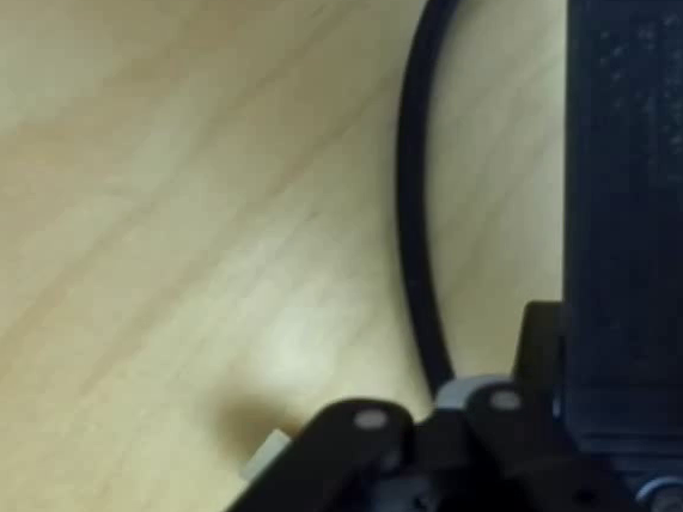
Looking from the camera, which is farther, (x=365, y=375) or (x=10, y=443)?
(x=10, y=443)

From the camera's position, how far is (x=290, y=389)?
0.24 metres

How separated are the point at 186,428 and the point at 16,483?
1.93 inches

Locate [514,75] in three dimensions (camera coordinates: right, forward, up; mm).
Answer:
(45, 225, 47)

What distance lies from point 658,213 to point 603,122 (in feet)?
0.06

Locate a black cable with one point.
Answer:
(418, 122)

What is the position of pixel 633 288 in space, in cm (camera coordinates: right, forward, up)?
(4.8, 13.9, -0.5)

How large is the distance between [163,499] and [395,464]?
14.6cm

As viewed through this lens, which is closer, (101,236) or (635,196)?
(635,196)

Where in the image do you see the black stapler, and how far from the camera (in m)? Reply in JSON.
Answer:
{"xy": [674, 122], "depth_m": 0.142}

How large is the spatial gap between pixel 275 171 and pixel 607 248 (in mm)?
119

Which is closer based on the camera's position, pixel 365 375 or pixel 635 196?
pixel 635 196

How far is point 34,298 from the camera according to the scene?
257mm

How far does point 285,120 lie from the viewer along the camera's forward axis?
0.24 m

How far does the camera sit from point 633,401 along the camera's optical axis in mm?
135

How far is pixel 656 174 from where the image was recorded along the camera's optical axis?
0.462 ft

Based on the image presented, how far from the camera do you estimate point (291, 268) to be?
0.24 m

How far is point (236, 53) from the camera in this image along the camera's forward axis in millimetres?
246

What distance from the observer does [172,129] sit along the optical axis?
249 millimetres
